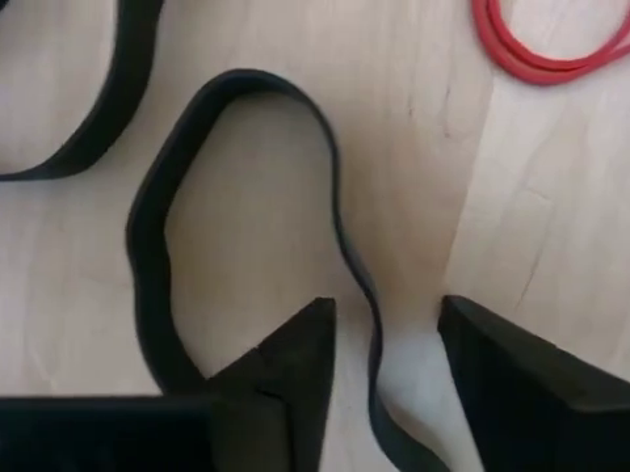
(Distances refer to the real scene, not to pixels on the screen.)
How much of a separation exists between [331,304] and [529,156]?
0.05 meters

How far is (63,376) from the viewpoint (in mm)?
102

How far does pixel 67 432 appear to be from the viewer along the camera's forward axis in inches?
1.42

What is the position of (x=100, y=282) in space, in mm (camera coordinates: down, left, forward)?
(10, 46, 94)

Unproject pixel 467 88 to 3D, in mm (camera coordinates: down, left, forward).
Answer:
(-28, -29, 77)

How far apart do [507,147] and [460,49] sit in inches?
0.80

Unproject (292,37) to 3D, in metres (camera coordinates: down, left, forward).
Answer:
(-0.039, 0.004, 0.083)

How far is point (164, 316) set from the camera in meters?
0.10

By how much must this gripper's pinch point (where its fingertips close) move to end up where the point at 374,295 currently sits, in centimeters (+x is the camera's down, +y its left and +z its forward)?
(-0.7, 0.7, -2.3)

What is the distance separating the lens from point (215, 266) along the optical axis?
0.09 meters

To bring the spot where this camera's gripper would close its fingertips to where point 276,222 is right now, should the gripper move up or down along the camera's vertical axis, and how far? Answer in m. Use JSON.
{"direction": "up", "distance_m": 0.022}

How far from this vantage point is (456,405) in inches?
3.63

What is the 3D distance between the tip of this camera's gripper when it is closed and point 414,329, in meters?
0.02

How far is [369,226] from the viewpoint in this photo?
0.276 feet

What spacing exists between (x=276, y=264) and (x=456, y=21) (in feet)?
0.19

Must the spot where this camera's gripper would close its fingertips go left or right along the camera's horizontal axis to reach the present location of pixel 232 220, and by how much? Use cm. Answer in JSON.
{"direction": "left", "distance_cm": 3.5}

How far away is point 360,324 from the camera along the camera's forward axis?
9.2 cm

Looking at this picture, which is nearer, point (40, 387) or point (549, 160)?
point (549, 160)

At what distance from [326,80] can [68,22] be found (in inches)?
2.09

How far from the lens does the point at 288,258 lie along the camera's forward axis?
88 millimetres

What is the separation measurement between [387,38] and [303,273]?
4.8 cm

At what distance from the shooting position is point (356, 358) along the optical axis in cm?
9.4

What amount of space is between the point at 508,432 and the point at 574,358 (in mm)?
16
